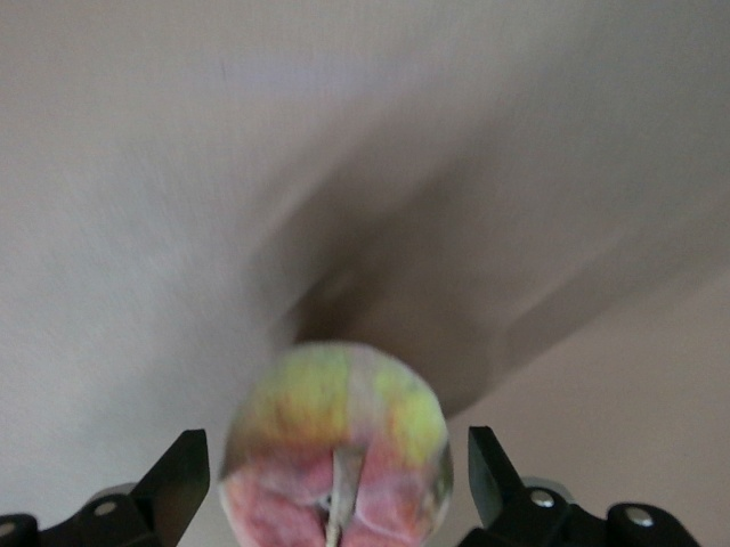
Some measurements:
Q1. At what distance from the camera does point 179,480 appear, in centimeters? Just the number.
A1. 12.6

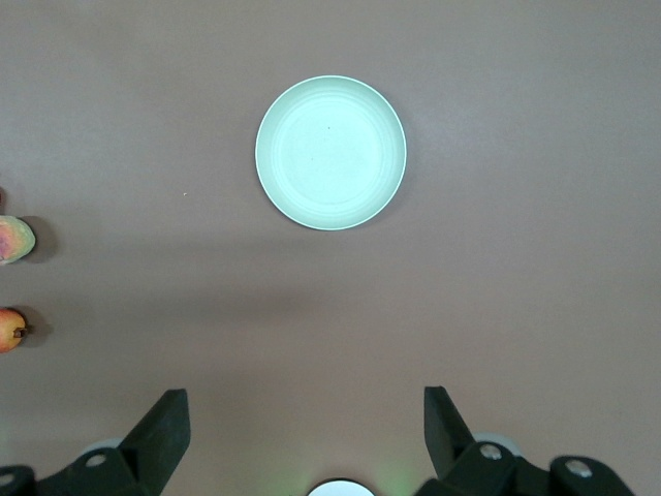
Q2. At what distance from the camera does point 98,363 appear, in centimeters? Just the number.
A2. 69.2

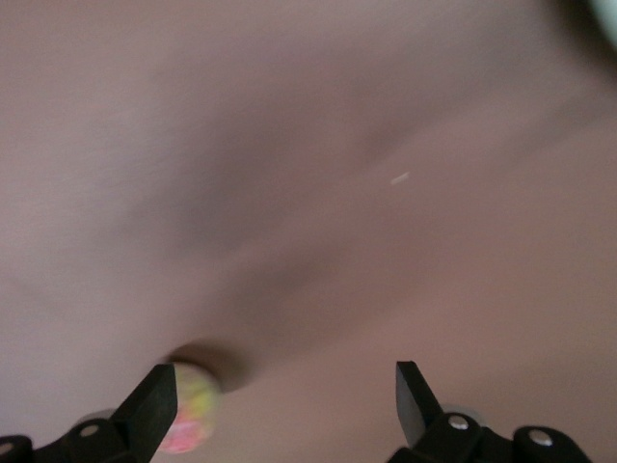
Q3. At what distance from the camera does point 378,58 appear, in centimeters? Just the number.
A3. 21.6

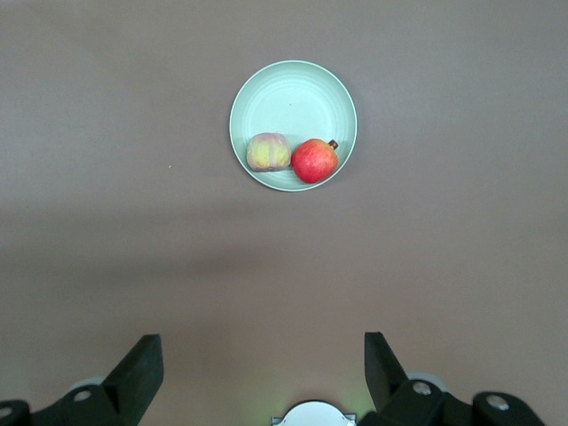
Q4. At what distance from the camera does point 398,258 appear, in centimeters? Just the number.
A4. 66.8

